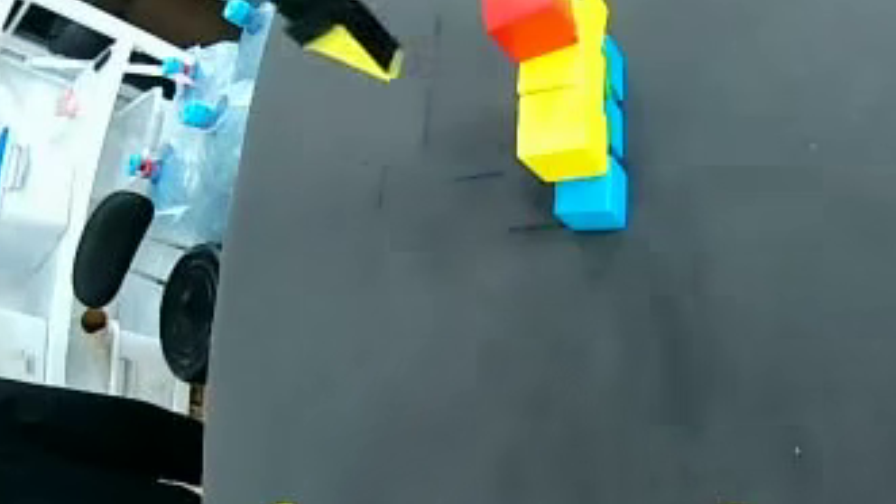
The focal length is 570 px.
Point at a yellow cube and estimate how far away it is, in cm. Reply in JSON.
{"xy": [564, 131], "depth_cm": 22.3}
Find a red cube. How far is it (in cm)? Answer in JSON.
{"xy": [526, 4], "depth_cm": 20.5}
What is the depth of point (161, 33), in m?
1.424
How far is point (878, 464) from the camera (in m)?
0.219
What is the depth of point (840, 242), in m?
0.243
